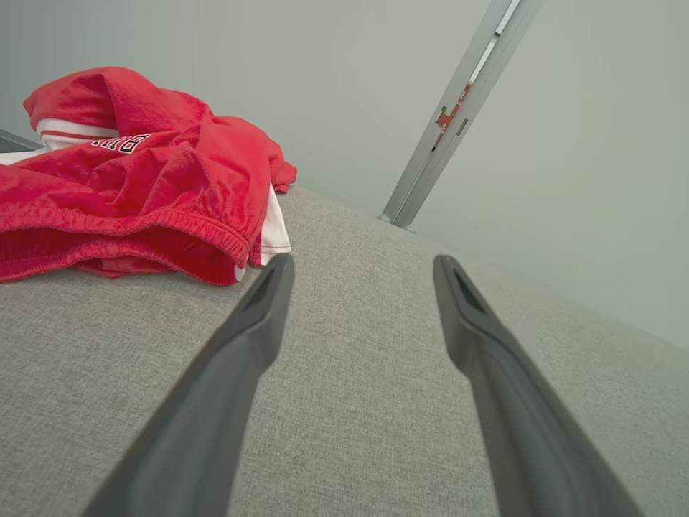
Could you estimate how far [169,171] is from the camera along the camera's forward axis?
24.2cm

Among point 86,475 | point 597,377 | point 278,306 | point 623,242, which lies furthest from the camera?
point 623,242

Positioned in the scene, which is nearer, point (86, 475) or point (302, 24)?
point (86, 475)

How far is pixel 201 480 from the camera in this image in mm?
57

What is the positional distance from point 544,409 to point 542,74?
0.747 meters

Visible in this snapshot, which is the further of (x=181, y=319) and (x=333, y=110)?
(x=333, y=110)

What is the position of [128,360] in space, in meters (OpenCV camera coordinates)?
(-0.125, 0.059, 0.205)

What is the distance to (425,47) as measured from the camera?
0.619 m

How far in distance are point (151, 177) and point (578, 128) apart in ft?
2.471

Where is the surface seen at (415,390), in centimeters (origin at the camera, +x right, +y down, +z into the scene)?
(5.3, 9.8, 26.2)

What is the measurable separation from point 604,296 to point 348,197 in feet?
2.285

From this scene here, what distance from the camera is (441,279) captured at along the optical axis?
9.9 cm

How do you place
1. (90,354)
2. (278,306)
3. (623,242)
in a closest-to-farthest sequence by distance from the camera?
(278,306) < (90,354) < (623,242)

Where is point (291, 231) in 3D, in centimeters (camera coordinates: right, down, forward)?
(-5.4, -2.8, 36.3)

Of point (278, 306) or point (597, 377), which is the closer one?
point (278, 306)

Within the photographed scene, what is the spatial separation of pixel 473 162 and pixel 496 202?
11.0 cm

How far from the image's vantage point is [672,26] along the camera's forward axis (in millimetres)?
560

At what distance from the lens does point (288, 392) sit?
226mm

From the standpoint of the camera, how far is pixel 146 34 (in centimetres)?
64.8

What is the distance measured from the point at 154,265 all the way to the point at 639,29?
83.3 centimetres

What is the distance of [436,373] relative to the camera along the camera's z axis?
28.1 centimetres

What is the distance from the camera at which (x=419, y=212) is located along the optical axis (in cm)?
79.6
